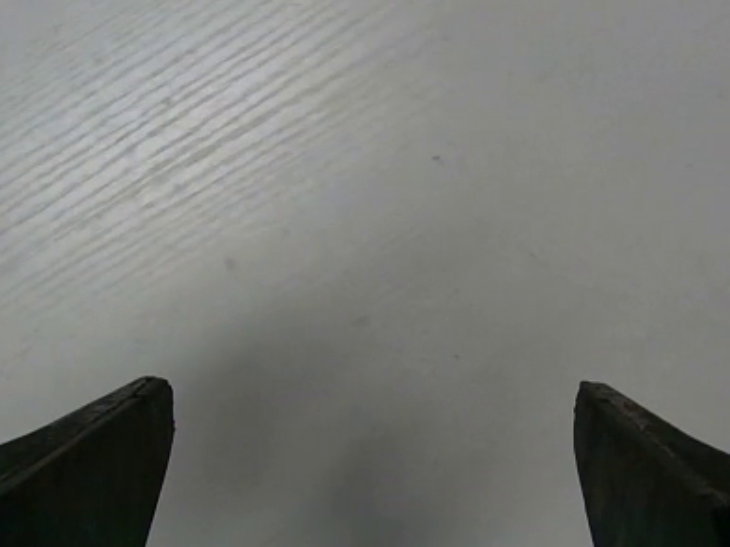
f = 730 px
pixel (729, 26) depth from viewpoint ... 30.9 centimetres
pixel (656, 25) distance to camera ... 30.3 centimetres
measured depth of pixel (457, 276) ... 29.4 centimetres
